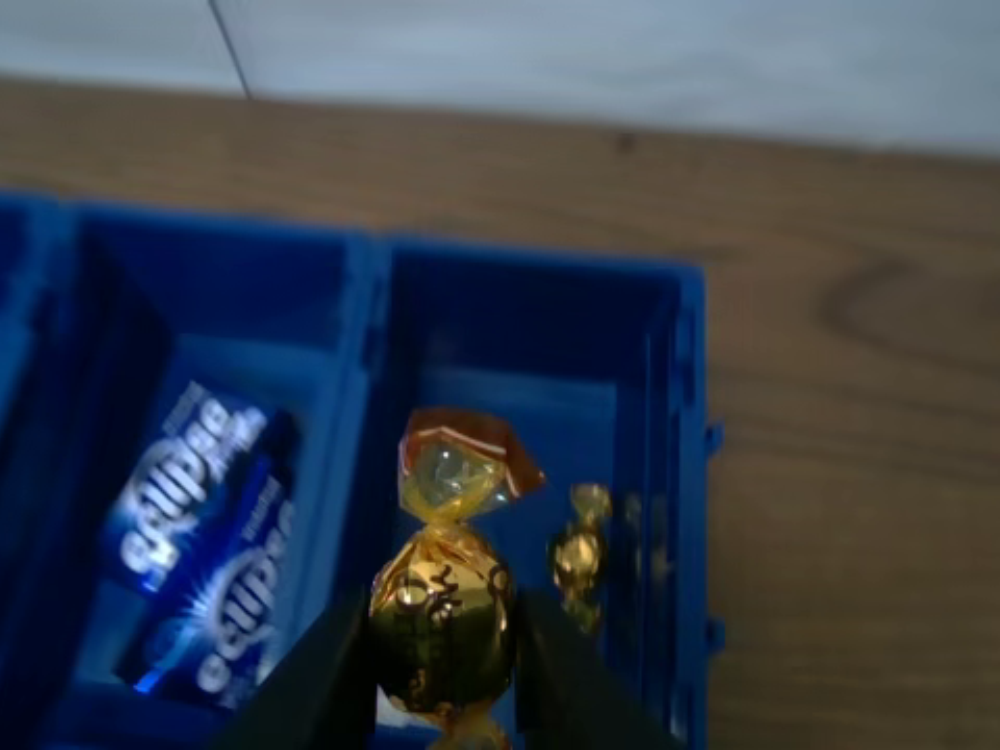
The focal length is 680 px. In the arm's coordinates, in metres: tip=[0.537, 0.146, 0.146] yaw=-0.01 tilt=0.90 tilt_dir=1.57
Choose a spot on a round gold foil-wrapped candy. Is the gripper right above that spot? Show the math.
Round gold foil-wrapped candy: at (442, 601)
Spot straight below the gripper: (456, 591)
Error right in the picture ≈ -0.002 m
Error up in the picture ≈ -0.003 m
Picture right, in the arm's axes = (cos(yaw), sin(yaw)) = (cos(-0.01), sin(-0.01)) = (1.000, -0.010)
Picture up, in the arm's axes = (-sin(yaw), cos(yaw)) = (0.010, 1.000)
Move = error right × picture right + error up × picture up = -0.002 × (1.000, -0.010) + (-0.003) × (0.010, 1.000) = (-0.002, -0.003) m
Target = tip + move = (0.537, 0.146) + (-0.002, -0.003) = (0.535, 0.143) m
Distance to move = √((-0.002)² + (-0.003)²) = 0.004 m
Lined up (within 0.02 m)? 0.004 < 0.02, so yes
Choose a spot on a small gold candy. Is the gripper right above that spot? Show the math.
Small gold candy: at (580, 546)
Spot straight below the gripper: (456, 591)
Error right in the picture ≈ 0.041 m
Error up in the picture ≈ 0.030 m
Picture right, in the arm's axes = (cos(yaw), sin(yaw)) = (cos(-0.01), sin(-0.01)) = (1.000, -0.010)
Picture up, in the arm's axes = (-sin(yaw), cos(yaw)) = (0.010, 1.000)
Move = error right × picture right + error up × picture up = 0.041 × (1.000, -0.010) + 0.030 × (0.010, 1.000) = (0.041, 0.030) m
Target = tip + move = (0.537, 0.146) + (0.041, 0.030) = (0.578, 0.176) m
Distance to move = √(0.041² + 0.030²) = 0.051 m
Lined up (within 0.02 m)? 0.051 ≥ 0.02, so no
